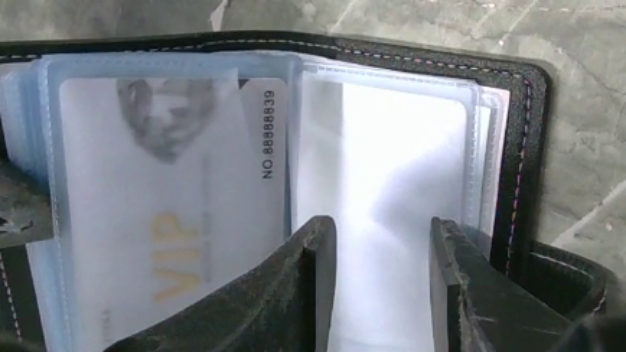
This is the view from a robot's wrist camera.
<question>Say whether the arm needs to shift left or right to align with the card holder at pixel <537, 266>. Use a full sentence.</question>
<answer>For alignment with the card holder at pixel <537, 266>, the direction of travel is right.</answer>
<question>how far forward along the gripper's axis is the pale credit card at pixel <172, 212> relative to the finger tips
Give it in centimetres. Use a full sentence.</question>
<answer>Depth-wise, along the approach, the pale credit card at pixel <172, 212> lies in front of the fingers by 1.2 centimetres.</answer>
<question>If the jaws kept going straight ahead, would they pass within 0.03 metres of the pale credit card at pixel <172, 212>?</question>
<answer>No.</answer>
